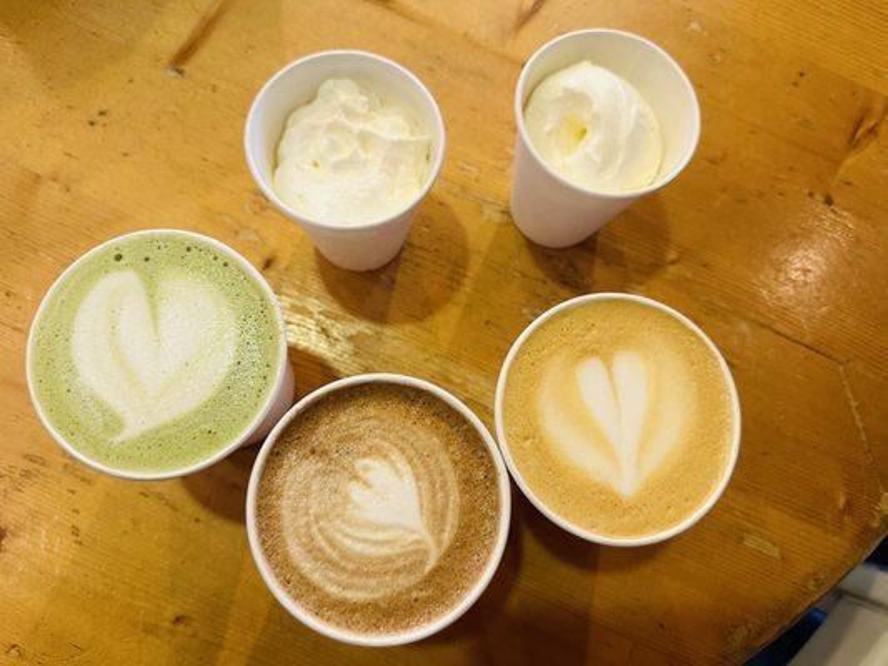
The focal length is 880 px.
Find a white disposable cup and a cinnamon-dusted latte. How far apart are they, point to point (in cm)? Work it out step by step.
White disposable cup: at (259, 420), depth ~ 29.2 cm
Cinnamon-dusted latte: at (377, 508), depth ~ 30.0 cm
Gap across the image ~ 4.9 cm
Depth gap = 30.0 - 29.2 = 0.8 cm
Straight-line distance = sqrt(gap across the image**2 + depth gap**2) = sqrt(4.9**2 + 0.8**2) = 5.0 cm
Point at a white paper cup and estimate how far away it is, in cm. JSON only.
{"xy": [473, 590], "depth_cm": 29.1}
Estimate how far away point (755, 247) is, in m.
0.36
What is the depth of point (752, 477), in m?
0.34
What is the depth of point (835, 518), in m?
0.34
